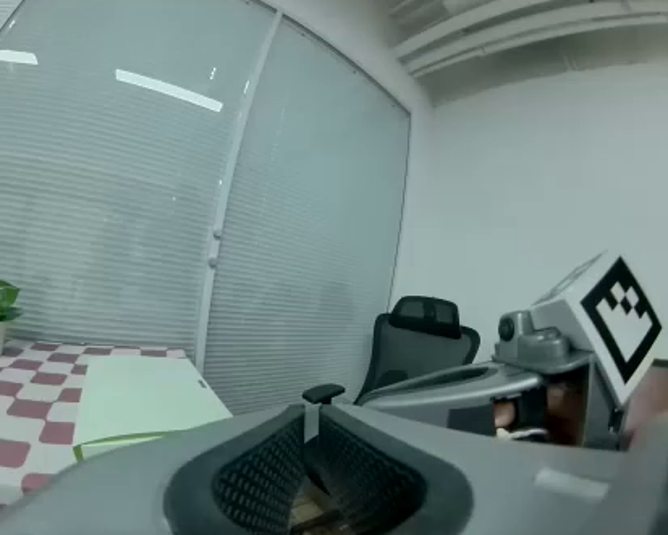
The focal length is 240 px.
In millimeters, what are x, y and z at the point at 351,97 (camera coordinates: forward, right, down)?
(1287, 116, -988)

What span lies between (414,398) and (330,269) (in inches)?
43.55

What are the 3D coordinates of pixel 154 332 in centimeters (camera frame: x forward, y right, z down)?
(69.7, -62.0, 21.6)

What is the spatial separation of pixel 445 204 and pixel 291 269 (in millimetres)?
1121

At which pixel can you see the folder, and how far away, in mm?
(136, 404), 293 mm

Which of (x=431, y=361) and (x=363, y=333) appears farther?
(x=363, y=333)

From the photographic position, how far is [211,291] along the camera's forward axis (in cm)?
81.8

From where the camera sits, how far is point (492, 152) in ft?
4.76

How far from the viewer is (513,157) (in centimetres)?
134.7

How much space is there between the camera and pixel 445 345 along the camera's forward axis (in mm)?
1072

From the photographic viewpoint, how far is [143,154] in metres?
0.66

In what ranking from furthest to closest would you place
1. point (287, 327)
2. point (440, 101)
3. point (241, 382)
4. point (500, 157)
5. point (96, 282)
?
1. point (440, 101)
2. point (500, 157)
3. point (287, 327)
4. point (241, 382)
5. point (96, 282)

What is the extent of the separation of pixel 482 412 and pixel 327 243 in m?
1.12

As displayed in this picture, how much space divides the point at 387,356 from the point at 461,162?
1393mm

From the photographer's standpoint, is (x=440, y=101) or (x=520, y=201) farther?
(x=440, y=101)

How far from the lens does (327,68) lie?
116.7cm

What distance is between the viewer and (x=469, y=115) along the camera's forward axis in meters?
1.64

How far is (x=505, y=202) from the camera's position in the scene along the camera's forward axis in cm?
130.6
